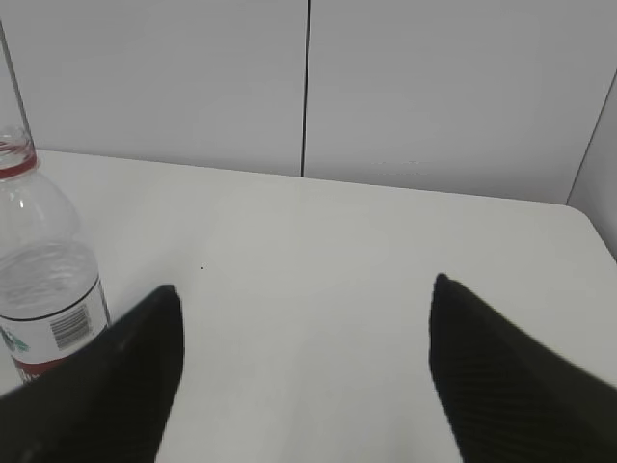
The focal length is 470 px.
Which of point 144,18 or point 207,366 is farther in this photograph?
point 144,18

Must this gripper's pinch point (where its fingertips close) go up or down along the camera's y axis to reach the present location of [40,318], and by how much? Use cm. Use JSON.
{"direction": "down", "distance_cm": 3.5}

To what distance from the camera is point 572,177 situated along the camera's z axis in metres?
0.659

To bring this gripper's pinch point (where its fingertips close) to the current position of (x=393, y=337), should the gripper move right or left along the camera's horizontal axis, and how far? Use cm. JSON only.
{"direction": "right", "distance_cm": 7.8}

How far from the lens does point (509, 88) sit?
23.56 inches

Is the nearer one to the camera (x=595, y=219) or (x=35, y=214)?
(x=35, y=214)

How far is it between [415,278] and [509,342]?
429 millimetres

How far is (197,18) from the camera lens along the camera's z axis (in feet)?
1.932

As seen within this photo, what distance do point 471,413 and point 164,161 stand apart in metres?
0.676

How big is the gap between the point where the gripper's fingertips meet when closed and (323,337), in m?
0.324

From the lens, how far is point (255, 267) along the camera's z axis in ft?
1.673

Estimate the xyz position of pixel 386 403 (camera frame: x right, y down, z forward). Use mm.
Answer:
(60, 152, 380)

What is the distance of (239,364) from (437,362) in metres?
0.318

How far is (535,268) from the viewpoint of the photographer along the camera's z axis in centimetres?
53.0

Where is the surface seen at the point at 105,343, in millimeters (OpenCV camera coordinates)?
(-38, 24, 89)

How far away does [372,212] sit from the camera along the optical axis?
1.999ft

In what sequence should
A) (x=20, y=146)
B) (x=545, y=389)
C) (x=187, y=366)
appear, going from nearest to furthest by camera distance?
(x=545, y=389), (x=20, y=146), (x=187, y=366)

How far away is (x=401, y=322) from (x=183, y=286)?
0.219 metres

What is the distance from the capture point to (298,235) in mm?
561

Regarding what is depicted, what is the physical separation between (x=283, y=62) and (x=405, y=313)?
34.8cm

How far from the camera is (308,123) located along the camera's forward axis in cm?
65.3

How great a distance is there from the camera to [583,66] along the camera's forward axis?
1.886 feet

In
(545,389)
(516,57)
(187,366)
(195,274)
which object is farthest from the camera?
(516,57)

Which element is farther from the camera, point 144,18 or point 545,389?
point 144,18

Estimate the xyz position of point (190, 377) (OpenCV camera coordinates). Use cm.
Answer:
(-9.9, 13.5, 39.2)

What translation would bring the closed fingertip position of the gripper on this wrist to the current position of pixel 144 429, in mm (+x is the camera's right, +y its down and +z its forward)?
(-32, 18, -26)

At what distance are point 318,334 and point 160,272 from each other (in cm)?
18.2
